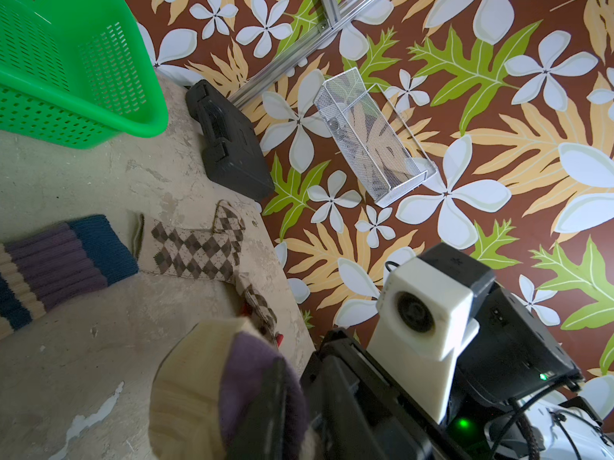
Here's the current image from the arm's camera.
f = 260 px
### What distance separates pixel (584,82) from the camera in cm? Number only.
50

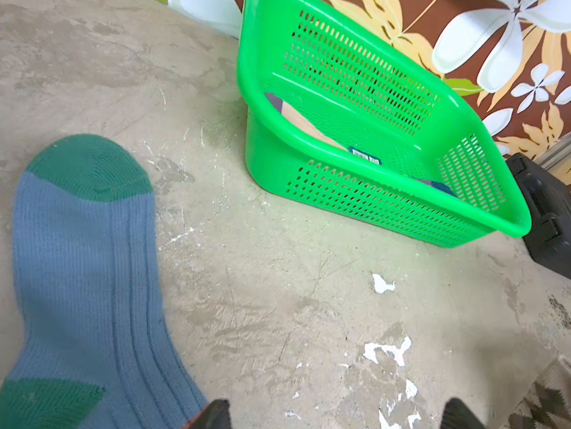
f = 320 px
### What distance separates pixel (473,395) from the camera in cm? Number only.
29

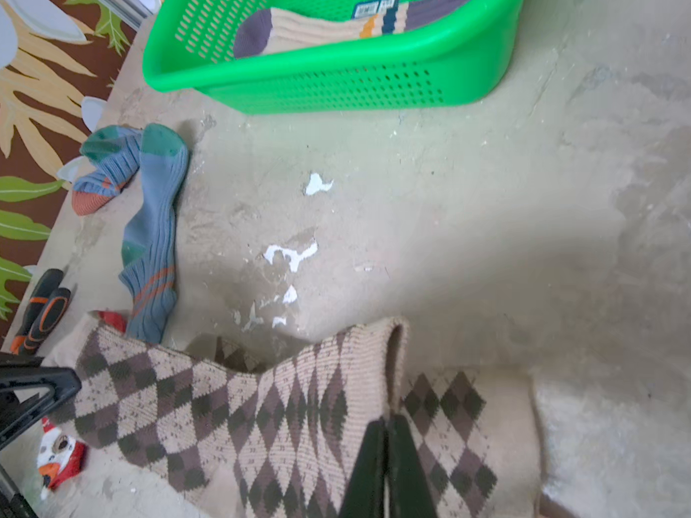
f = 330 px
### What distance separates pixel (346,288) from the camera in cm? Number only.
27

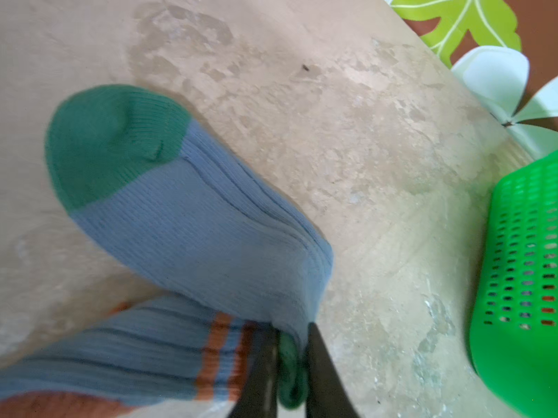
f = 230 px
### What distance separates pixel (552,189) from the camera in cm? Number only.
17

